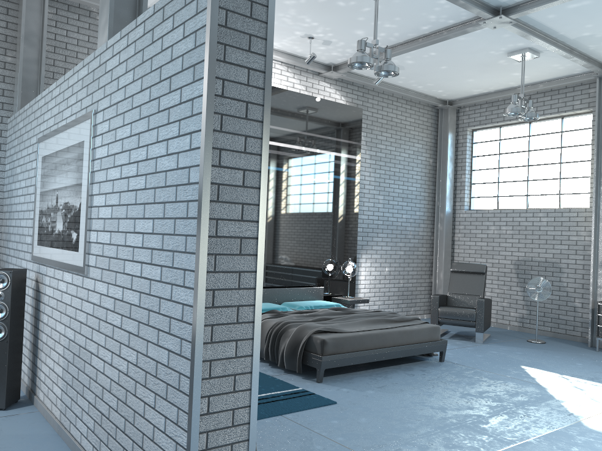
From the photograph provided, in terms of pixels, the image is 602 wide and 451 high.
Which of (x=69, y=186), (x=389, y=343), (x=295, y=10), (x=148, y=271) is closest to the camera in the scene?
(x=148, y=271)

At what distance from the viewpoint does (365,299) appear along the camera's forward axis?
8.14 m

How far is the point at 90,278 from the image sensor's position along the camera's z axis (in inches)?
129

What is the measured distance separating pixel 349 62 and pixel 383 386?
10.4 ft

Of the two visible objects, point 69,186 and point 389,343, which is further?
point 389,343

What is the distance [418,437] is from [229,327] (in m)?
2.22

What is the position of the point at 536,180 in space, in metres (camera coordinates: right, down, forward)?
(3.89, -0.74, 8.94)

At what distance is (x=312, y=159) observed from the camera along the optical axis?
26.5 feet

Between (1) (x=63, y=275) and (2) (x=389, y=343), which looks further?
(2) (x=389, y=343)

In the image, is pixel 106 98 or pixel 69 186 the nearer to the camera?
pixel 106 98

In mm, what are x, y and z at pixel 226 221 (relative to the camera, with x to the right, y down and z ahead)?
(-309, -16, 2241)

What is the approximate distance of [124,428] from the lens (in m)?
2.72

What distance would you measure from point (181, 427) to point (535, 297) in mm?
7713

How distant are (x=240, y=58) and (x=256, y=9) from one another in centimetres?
24

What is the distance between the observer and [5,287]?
160 inches

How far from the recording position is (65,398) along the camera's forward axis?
358cm

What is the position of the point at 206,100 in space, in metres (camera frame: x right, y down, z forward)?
(-0.38, -0.50, 2.18)

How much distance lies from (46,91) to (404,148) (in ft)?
21.1

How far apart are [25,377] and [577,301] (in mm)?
7394

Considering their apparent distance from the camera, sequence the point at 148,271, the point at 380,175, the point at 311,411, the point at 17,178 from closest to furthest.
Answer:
1. the point at 148,271
2. the point at 311,411
3. the point at 17,178
4. the point at 380,175

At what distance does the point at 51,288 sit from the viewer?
399 centimetres

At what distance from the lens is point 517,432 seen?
4.02 metres

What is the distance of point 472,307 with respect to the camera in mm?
8173
